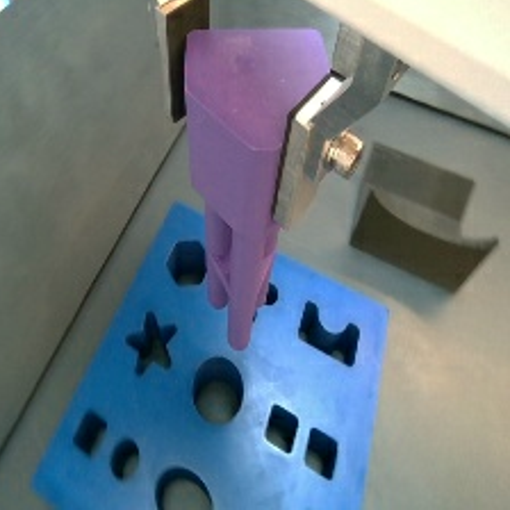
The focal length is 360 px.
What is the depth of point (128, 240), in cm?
42.4
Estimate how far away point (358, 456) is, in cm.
27.3
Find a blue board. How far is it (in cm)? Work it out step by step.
Location: (165, 406)
Edges: (100, 345), (362, 478)
Apparent span = sqrt((362 - 100)^2 + (478 - 345)^2) = 294 px
Actual span: about 22.6 cm
Distance = focal length * actual span / apparent span = 360 * 22.6 / 294 = 27.7 cm
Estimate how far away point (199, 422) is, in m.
0.28
